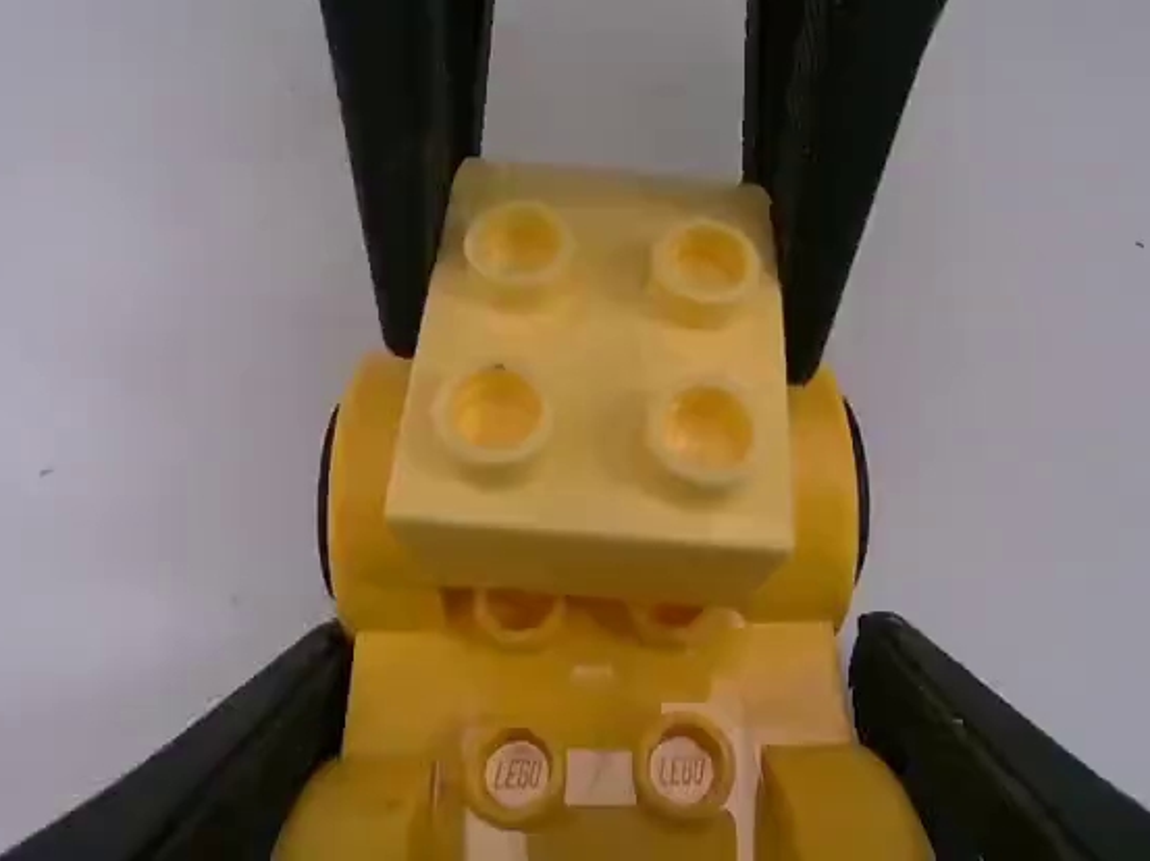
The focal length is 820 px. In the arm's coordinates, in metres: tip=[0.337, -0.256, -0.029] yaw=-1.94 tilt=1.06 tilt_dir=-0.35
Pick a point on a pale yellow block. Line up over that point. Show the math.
Pale yellow block: at (599, 333)
Where the gripper would land: (608, 664)
Offset right in the picture ≈ 0.001 m
Offset up in the picture ≈ 0.019 m
Picture right, in the arm's axes = (cos(yaw), sin(yaw)) = (cos(-1.94), sin(-1.94)) = (-0.361, -0.933)
Picture up, in the arm's axes = (-sin(yaw), cos(yaw)) = (0.933, -0.361)
Move = offset right × picture right + offset up × picture up = 0.001 × (-0.361, -0.933) + 0.019 × (0.933, -0.361) = (0.017, -0.008) m
New position = tip + move = (0.337, -0.256) + (0.017, -0.008) = (0.354, -0.264) m
Distance to move = √(0.017² + (-0.008)²) = 0.019 m
Lined up to begin with (within 0.02 m)? 0.019 < 0.02, so yes
